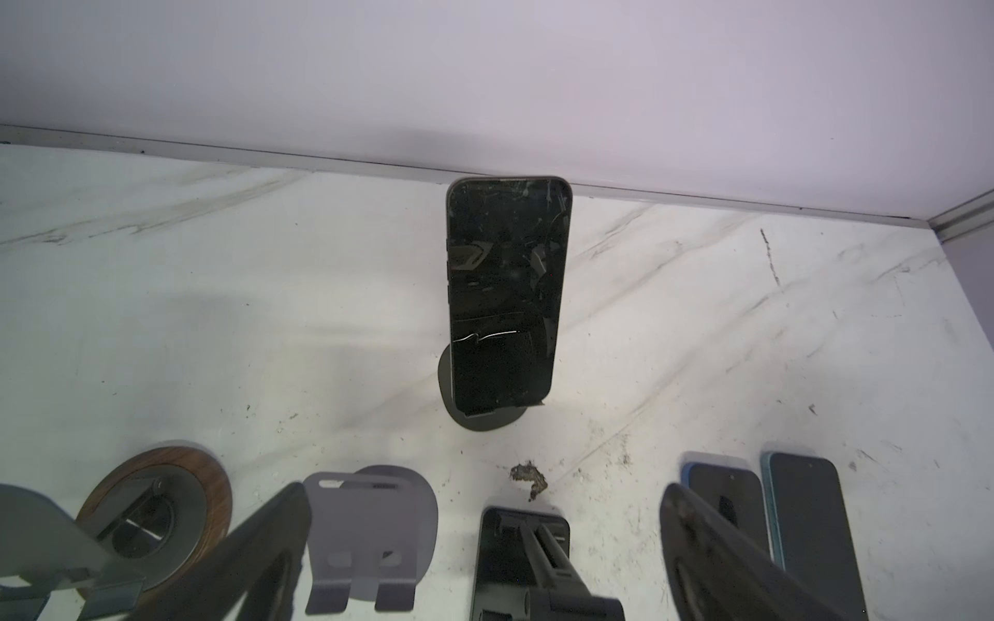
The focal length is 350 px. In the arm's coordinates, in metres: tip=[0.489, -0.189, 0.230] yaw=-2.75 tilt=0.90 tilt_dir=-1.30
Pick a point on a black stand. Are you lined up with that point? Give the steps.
Black stand: pixel (529, 555)
Where the gripper would land if lowered vertically: (445, 488)
Gap right in the picture ≈ 0.052 m
Gap up in the picture ≈ -0.034 m
Picture right, in the arm's axes = (cos(yaw), sin(yaw)) = (cos(-2.75), sin(-2.75)) = (-0.924, -0.382)
Picture up, in the arm's axes = (-sin(yaw), cos(yaw)) = (0.382, -0.924)
Move = gap right × picture right + gap up × picture up = 0.052 × (-0.924, -0.382) + (-0.034) × (0.382, -0.924) = (-0.061, 0.012) m
New position = tip + move = (0.489, -0.189) + (-0.061, 0.012) = (0.428, -0.177) m
Length of the move = √((-0.061)² + 0.012²) = 0.062 m
Lined up (within 0.02 m)? 0.062 ≥ 0.02, so no
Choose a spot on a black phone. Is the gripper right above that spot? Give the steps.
Black phone: pixel (509, 216)
Where the gripper would land if lowered vertically: (445, 488)
Gap right in the picture ≈ 0.020 m
Gap up in the picture ≈ 0.130 m
Picture right, in the arm's axes = (cos(yaw), sin(yaw)) = (cos(-2.75), sin(-2.75)) = (-0.924, -0.382)
Picture up, in the arm's axes = (-sin(yaw), cos(yaw)) = (0.382, -0.924)
Move = gap right × picture right + gap up × picture up = 0.020 × (-0.924, -0.382) + 0.130 × (0.382, -0.924) = (0.031, -0.128) m
New position = tip + move = (0.489, -0.189) + (0.031, -0.128) = (0.520, -0.317) m
Length of the move = √(0.031² + (-0.128)²) = 0.132 m
Lined up (within 0.02 m)? 0.132 ≥ 0.02, so no
